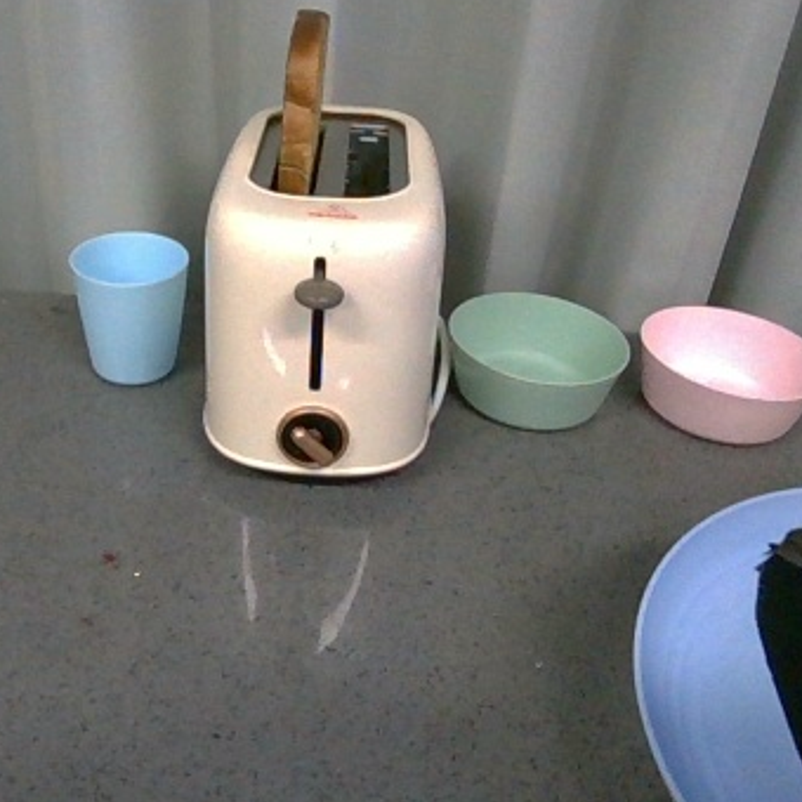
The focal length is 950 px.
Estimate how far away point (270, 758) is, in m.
0.40
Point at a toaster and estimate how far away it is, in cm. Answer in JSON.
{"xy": [324, 281], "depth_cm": 46.6}
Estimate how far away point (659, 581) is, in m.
0.40
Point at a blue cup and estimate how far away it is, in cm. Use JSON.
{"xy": [126, 319], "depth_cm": 61.9}
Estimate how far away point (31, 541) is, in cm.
51.5
